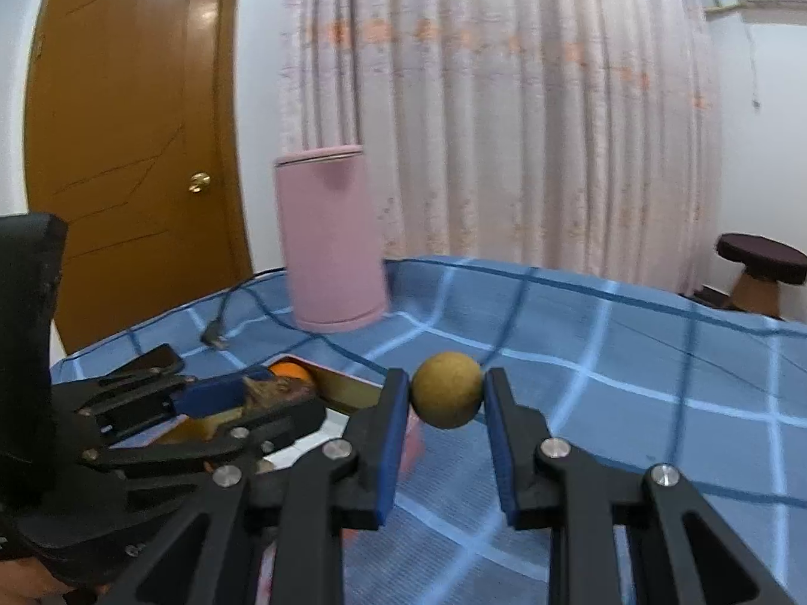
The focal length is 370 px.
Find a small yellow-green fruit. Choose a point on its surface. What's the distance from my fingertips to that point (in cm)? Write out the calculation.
Where the fingertips would meet: pixel (445, 388), depth: about 12.9 cm
Small yellow-green fruit: pixel (445, 386), depth: about 11.6 cm
Ahead = object depth - fingertip depth = 11.6 - 12.9 = -1.3 cm
Right of the fingertips: about 0.0 cm
Down from the fingertips: about -0.4 cm
Total distance = sqrt(ahead^2 + right^2 + down^2) = sqrt((-1.3)^2 + 0.0^2 + (-0.4)^2) = 1.4 cm
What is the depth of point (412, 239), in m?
1.20
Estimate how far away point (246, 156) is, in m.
0.96
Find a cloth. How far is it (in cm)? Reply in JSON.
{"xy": [721, 389], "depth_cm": 27.1}
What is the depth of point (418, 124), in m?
1.07
